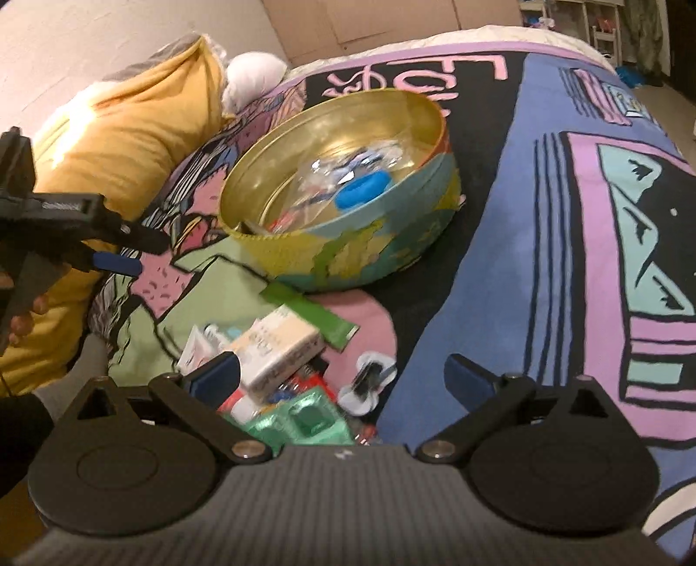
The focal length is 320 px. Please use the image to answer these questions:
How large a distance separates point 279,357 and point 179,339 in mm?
174

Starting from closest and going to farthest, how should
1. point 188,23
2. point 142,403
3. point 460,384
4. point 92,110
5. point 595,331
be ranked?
point 142,403
point 460,384
point 595,331
point 92,110
point 188,23

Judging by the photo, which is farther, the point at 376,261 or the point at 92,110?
the point at 92,110

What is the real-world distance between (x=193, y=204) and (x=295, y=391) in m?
0.439

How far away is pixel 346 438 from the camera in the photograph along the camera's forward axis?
19.9cm

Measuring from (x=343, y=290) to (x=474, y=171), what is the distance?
0.643 ft

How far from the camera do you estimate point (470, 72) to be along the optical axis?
471mm

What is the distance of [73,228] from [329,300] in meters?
0.224

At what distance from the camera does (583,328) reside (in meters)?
0.181

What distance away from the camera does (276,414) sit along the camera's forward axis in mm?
215

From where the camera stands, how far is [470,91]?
1.433ft

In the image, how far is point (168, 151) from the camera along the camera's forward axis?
0.615 meters

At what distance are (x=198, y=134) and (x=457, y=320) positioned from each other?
2.387ft

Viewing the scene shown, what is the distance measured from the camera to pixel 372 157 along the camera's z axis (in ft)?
1.150

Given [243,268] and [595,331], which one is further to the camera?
[243,268]

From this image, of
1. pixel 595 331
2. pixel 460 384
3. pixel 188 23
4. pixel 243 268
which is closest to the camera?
pixel 460 384

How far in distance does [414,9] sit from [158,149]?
1793 millimetres

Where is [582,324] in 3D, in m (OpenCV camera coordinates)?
(0.170, 0.034, 0.184)

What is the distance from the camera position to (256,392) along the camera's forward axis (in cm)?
22.9

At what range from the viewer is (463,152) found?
35.5 cm

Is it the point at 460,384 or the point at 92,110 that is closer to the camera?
the point at 460,384

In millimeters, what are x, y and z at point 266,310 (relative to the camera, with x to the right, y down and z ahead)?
(-77, 33, 318)

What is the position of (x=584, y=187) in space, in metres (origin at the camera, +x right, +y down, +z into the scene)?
(0.240, -0.089, 0.248)
